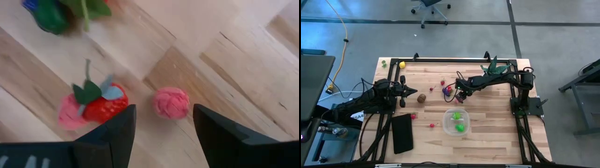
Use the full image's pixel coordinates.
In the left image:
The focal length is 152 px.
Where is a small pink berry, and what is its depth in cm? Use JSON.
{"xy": [171, 102], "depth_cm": 10.8}
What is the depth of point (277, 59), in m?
0.11
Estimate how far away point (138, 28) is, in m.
0.12
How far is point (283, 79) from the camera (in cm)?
11.4
